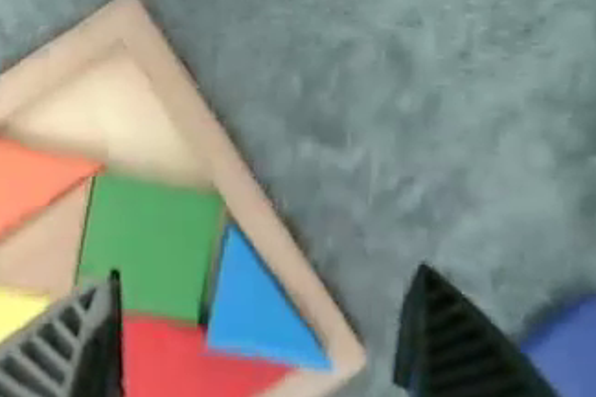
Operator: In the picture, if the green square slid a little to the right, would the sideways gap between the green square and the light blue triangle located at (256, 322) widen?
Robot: No
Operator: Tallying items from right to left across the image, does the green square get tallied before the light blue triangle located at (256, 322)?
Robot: No
